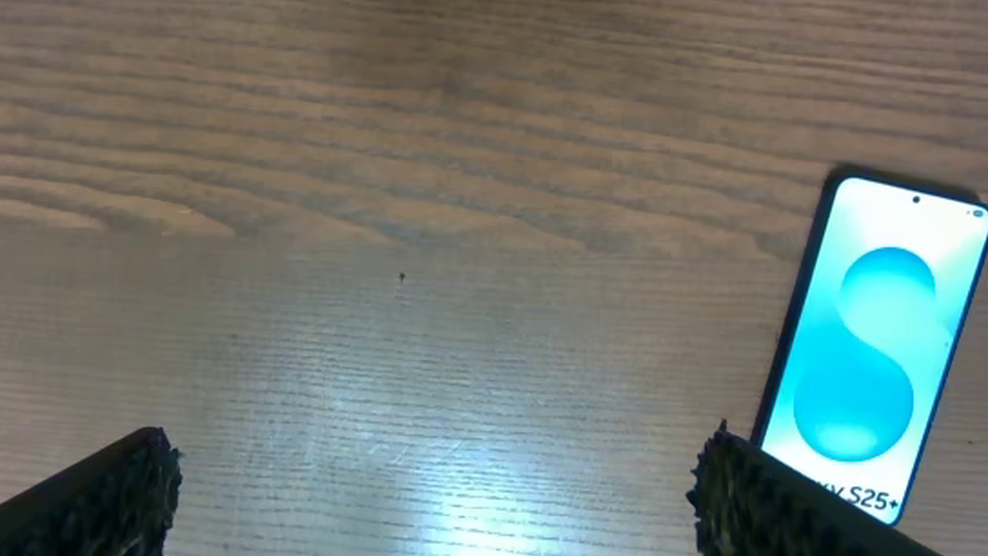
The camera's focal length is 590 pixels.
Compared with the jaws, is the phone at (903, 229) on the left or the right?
right

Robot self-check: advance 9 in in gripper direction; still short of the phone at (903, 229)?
no

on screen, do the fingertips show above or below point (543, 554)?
above

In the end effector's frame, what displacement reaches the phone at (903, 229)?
right 8.2 in, then down 1.3 in, then forward 6.8 in

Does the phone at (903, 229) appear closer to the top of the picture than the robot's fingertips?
yes

